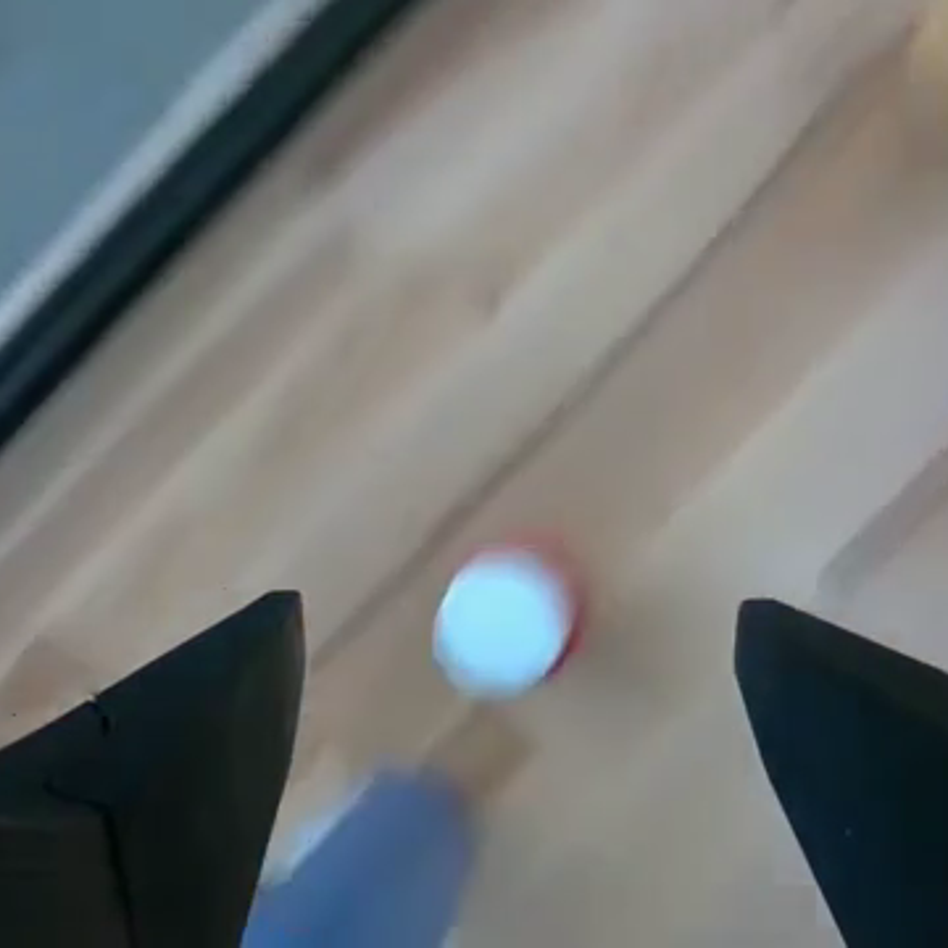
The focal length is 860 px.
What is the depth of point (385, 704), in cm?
28.2
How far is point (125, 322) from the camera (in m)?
0.309
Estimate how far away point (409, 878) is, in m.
0.220
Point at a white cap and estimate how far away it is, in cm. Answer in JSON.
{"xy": [504, 614], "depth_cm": 17.9}
